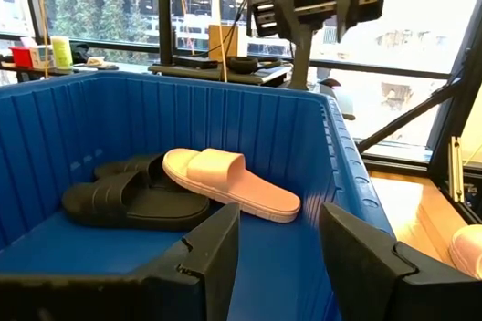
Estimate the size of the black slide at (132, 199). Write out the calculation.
True size ≈ 23.4 cm
Opposite edges: (63, 196), (208, 204)
Apparent size = sqrt((208 - 63)^2 + (204 - 196)^2) = 145 px
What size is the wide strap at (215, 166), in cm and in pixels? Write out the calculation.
True size ≈ 8.6 cm
Opposite edges: (193, 158), (239, 175)
Apparent size = sqrt((239 - 193)^2 + (175 - 158)^2) = 49 px
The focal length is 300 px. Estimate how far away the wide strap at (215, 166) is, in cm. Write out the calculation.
Depth = focal length * true size / apparent size = 300 * 8.6 / 49 = 52.7 cm
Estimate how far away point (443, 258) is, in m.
0.463
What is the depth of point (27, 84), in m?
0.410
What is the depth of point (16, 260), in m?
0.378
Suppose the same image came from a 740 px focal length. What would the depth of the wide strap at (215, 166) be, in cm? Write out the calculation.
Depth = focal length * true size / apparent size = 740 * 8.6 / 49 = 129.9 cm
